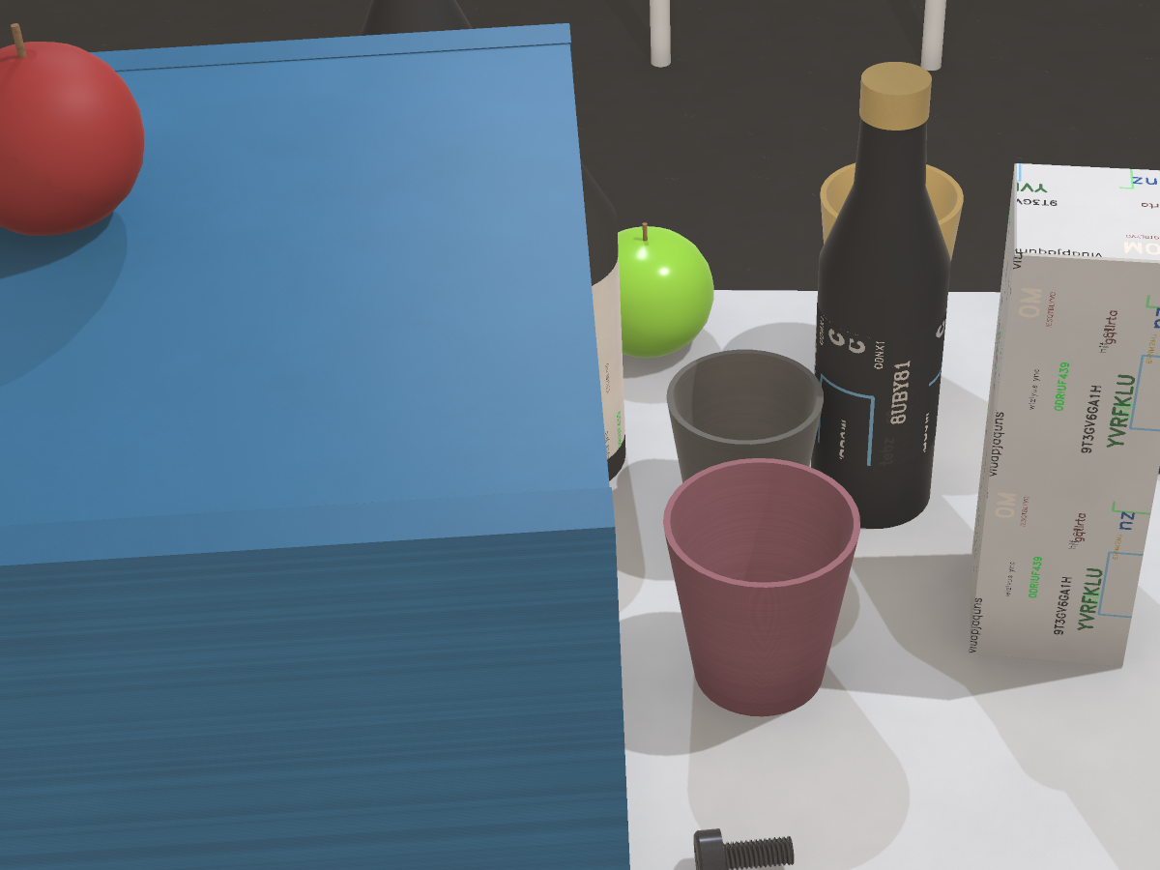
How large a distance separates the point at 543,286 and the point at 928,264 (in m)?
0.336

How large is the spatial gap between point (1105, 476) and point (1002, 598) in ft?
0.269

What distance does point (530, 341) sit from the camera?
0.550 metres

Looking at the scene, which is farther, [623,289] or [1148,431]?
[623,289]

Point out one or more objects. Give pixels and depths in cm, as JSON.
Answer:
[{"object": "box", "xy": [1070, 418], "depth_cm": 78.5}, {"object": "bottle", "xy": [884, 309], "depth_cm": 86.5}]

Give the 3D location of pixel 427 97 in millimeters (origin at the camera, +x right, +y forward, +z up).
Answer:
(-53, 667, 117)

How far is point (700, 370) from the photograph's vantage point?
92.5 centimetres

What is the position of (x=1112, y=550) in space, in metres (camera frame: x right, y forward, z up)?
(0.228, 0.824, -0.049)

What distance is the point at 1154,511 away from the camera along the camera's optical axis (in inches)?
37.30

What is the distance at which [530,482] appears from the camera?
501 mm

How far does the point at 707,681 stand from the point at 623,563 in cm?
10.1

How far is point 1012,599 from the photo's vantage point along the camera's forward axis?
2.794ft

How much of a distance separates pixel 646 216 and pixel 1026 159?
0.505m

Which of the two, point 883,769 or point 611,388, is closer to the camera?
point 883,769

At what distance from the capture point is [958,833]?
2.612 ft

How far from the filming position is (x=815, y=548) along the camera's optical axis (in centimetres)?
85.8

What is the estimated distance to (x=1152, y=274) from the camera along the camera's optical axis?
737mm

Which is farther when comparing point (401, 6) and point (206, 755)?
point (401, 6)
